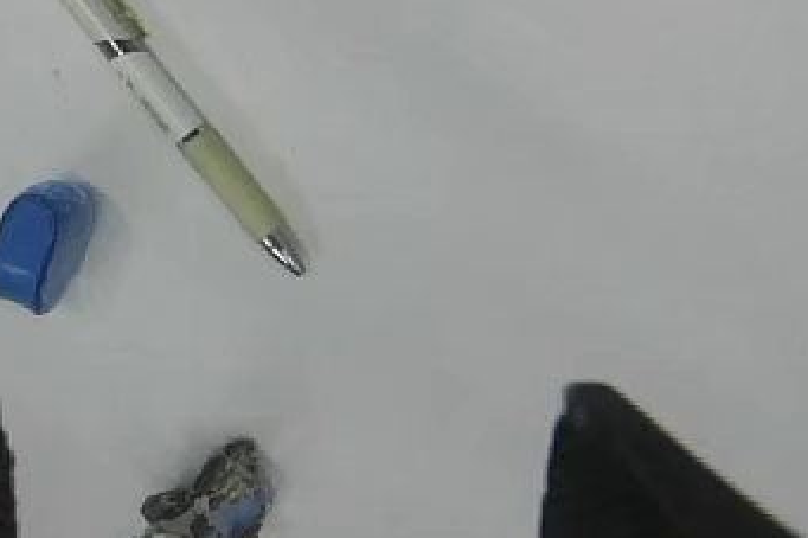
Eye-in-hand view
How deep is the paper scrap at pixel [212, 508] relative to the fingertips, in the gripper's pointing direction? 17.3 cm
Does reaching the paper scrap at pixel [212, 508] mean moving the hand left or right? left
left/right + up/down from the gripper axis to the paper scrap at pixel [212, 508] 1.5 cm to the left, 15.8 cm down
